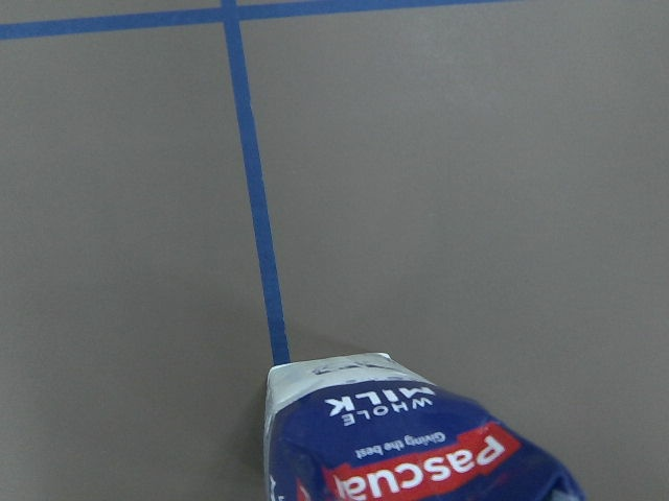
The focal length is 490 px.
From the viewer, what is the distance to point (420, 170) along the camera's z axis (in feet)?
1.05

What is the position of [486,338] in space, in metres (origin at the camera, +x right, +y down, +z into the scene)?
(0.098, 0.055, 0.314)

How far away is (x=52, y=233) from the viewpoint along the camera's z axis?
28.5 centimetres

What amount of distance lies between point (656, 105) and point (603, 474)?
25.9 cm

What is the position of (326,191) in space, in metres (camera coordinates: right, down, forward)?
(-0.005, -0.039, 0.309)

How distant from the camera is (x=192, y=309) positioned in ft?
0.95

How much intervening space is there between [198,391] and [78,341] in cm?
7.4

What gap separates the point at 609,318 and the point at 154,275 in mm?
297

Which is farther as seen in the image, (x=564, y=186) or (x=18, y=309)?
(x=564, y=186)

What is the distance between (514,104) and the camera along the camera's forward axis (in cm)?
33.3

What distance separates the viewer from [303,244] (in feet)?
1.00

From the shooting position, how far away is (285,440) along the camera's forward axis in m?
0.16

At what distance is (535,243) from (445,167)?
7.9 centimetres

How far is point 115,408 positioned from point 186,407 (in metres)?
0.04

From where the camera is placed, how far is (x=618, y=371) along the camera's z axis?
12.73 inches

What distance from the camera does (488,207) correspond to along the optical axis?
0.32m

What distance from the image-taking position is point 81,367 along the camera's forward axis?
0.28 metres

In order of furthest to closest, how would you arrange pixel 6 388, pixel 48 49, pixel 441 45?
pixel 441 45 → pixel 48 49 → pixel 6 388

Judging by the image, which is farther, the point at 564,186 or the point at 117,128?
the point at 564,186

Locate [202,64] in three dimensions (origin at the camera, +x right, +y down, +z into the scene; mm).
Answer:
(-84, -120, 307)

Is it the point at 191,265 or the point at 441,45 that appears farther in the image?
the point at 441,45

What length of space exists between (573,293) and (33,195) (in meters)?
0.34

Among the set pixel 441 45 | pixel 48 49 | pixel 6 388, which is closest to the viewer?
pixel 6 388
